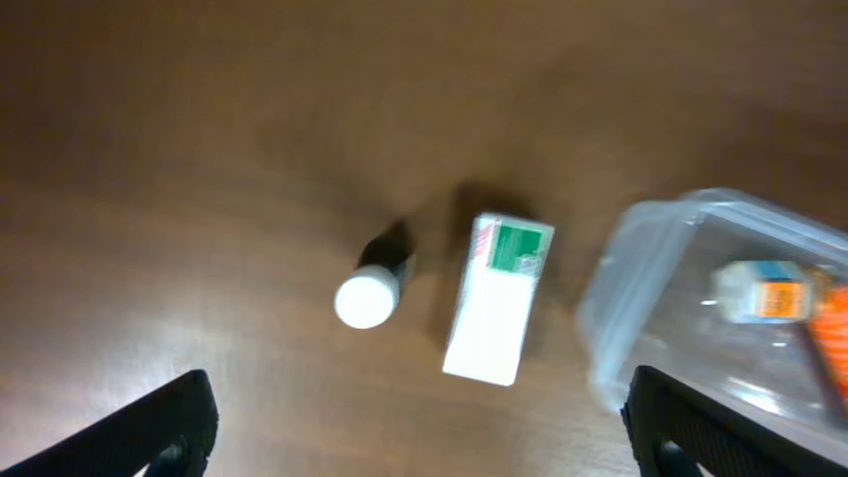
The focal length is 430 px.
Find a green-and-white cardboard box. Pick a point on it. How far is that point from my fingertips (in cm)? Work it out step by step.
Where the fingertips would meet: at (422, 392), depth ≈ 9.5 cm
Green-and-white cardboard box: at (510, 240), depth ≈ 29.6 cm
Forward = object depth - fingertip depth = 29.6 - 9.5 = 20.1 cm
Right of the fingertips ≈ 5.9 cm
Down from the fingertips ≈ -3.3 cm
Distance = √(forward² + right² + down²) = √(20.1² + 5.9² + (-3.3)²) = 21.2 cm
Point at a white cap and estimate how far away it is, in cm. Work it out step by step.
Location: (369, 292)
Edges: (344, 321), (391, 273)
Span in pixels = √((391 - 344)² + (321 - 273)²) = 67 px
Real span ≈ 3.7 cm
Distance = focal length × real span / span in pixels = 430 × 3.7 / 67 = 23.7 cm
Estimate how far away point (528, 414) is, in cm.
34.7
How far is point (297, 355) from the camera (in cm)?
35.5
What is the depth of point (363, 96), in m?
0.318
